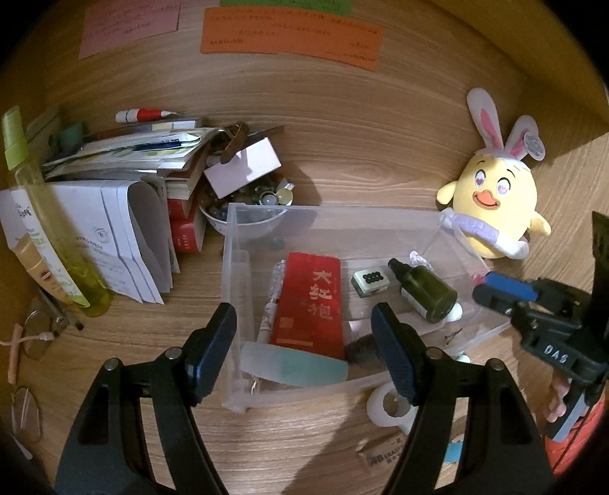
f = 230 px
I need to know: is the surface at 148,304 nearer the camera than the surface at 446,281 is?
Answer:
yep
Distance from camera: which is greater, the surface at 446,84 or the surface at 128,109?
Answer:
surface at 446,84
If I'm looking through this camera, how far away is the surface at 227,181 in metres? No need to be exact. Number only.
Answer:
0.22
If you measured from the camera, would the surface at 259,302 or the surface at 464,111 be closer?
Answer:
surface at 259,302
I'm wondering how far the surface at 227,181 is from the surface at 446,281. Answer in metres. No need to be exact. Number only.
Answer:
0.28
